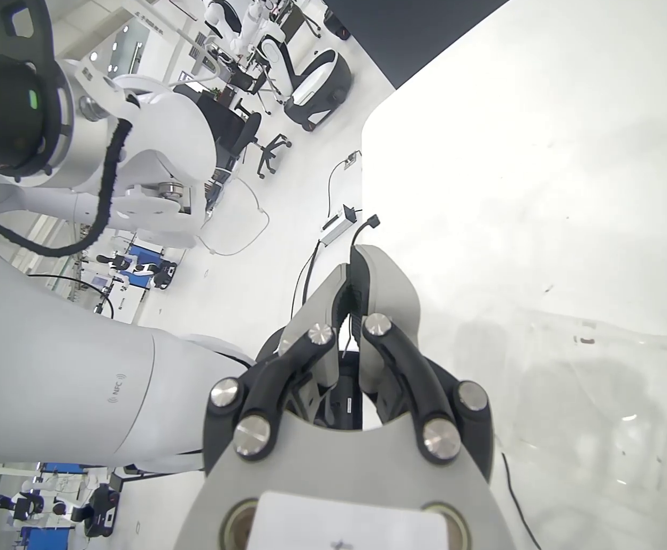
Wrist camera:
**Does the surface at x=264, y=225 sit beyond the 200 cm mark from the camera?
A) Yes
B) No**
A

**Which object lies further away from the lens, the surface at x=320, y=31 or the surface at x=312, y=262?
A) the surface at x=320, y=31
B) the surface at x=312, y=262**
A

**Based on this photo, what's the distance between the surface at x=549, y=272 and the surface at x=307, y=87?
A) 251 cm
B) 494 cm**
A

**What depth does the camera see the surface at x=241, y=192 at?
A) 585 cm
B) 1016 cm
C) 337 cm**
C

**Say the depth of the surface at x=592, y=99.
A) 20 cm
B) 12 cm
C) 5 cm
D) 8 cm**
A

**Camera-to-surface at x=307, y=87 range?
A) 209 cm
B) 99 cm**
A

**Say whether the surface at x=549, y=272 is located less than 10 cm from the camera that shot this.
A) Yes
B) No**
B

